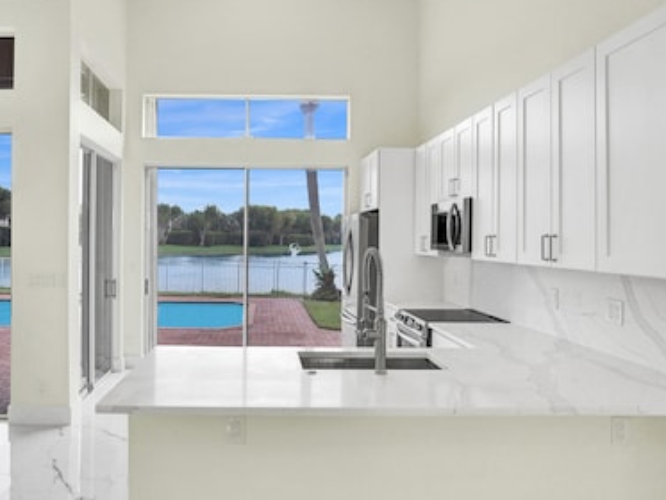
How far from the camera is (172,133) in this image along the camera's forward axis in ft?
22.6

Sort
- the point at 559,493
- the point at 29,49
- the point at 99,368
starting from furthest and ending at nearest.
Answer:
the point at 99,368, the point at 29,49, the point at 559,493

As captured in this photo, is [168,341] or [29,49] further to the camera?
[168,341]

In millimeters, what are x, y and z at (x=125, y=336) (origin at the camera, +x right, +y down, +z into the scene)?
(-2112, 882, 6846)

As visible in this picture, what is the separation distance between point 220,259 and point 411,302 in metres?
2.16

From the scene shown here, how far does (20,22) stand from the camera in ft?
15.5

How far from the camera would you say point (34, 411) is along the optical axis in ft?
15.5

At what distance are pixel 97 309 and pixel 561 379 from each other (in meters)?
4.69

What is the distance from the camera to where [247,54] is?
22.6ft

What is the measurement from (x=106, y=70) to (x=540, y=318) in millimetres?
4307

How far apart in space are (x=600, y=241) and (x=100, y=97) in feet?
16.1

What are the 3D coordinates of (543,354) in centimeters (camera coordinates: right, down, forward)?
(93, 47, 319)

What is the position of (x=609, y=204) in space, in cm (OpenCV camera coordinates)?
(100, -17, 261)

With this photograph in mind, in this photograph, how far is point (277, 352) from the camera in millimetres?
3036

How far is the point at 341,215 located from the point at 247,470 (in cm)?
472

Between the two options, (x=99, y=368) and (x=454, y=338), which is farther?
(x=99, y=368)

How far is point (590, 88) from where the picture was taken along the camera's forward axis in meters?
2.75

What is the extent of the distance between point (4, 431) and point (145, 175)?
10.1ft

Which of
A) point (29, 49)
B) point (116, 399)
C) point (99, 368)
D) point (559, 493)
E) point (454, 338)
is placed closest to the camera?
point (116, 399)

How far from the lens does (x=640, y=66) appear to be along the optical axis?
241 cm

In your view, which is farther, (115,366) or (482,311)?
(115,366)

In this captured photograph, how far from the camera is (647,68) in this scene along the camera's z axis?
7.77 ft

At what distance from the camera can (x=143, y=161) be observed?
6781 mm
